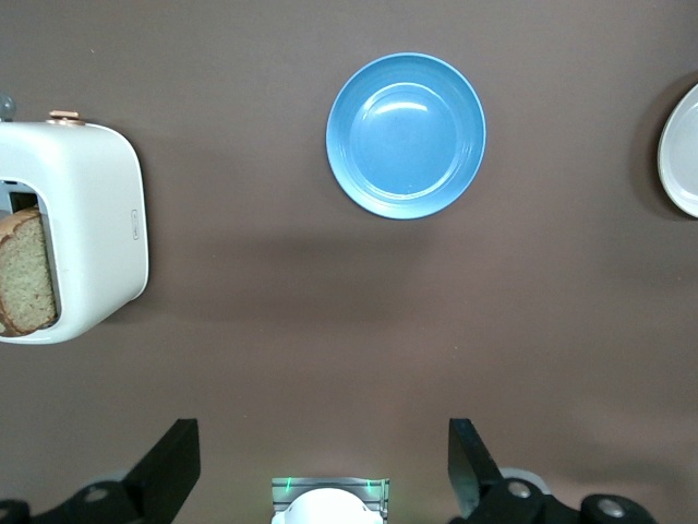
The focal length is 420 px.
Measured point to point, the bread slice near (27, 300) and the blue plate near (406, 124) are 17.8 inches apart.
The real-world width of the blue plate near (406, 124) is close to 7.8 inches.
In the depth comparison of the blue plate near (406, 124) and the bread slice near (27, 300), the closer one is the bread slice.
